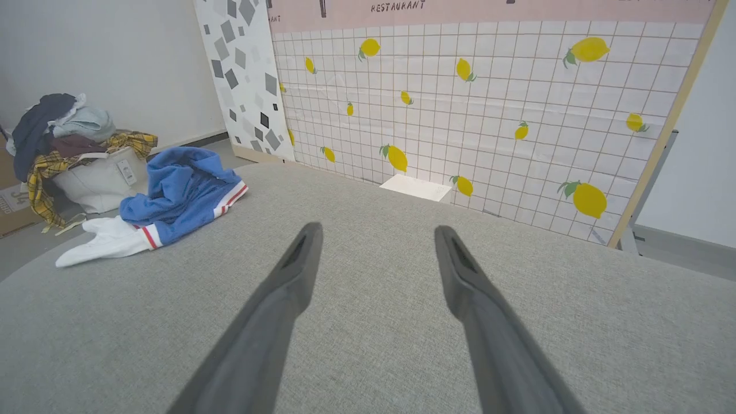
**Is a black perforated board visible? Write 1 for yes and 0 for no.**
0

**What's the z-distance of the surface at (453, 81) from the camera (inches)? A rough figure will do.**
32

